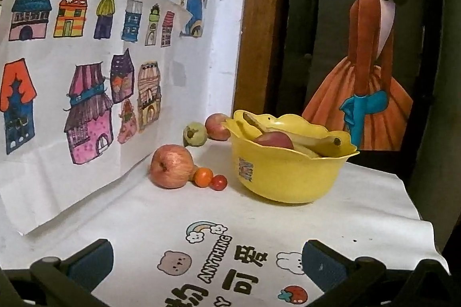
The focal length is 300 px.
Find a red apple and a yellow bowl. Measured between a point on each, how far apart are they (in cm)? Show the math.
Red apple: pixel (172, 166), depth ≈ 42.4 cm
Yellow bowl: pixel (283, 175), depth ≈ 38.6 cm
Difference in the image plane ≈ 15.2 cm
Depth difference = 42.4 − 38.6 = 3.8 cm
Straight-line distance = √(difference in the image plane² + depth difference²) = √(15.2² + 3.8²) = 15.7 cm
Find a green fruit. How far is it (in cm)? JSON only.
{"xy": [195, 134], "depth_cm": 61.5}
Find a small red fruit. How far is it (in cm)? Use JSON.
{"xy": [219, 182], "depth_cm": 45.8}
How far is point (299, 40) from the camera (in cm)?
83.8
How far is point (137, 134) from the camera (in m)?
0.420
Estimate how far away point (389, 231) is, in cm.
38.5
